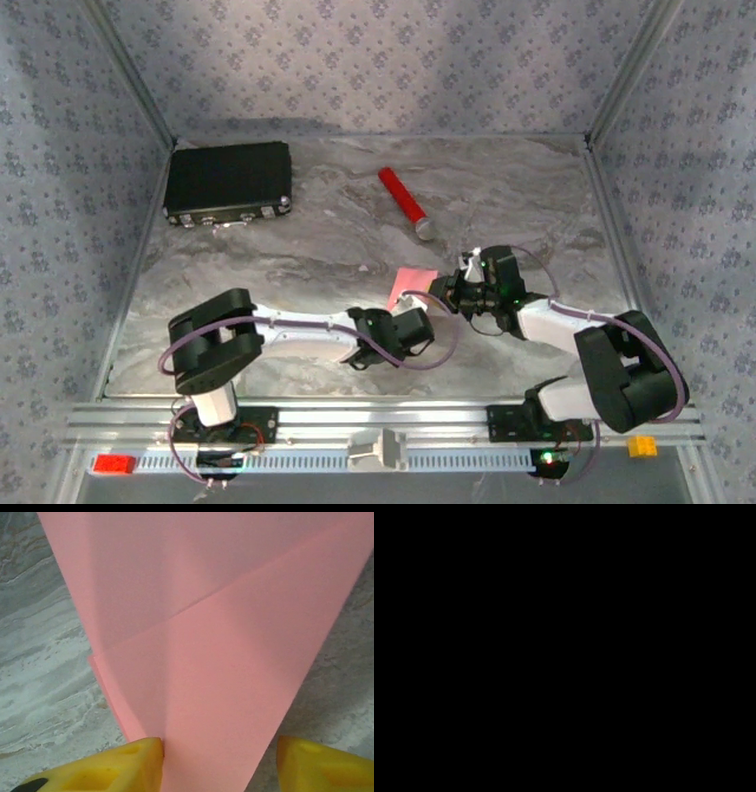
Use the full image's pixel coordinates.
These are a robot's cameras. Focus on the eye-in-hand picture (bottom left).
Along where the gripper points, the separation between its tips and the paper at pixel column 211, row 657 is 1.3 centimetres.
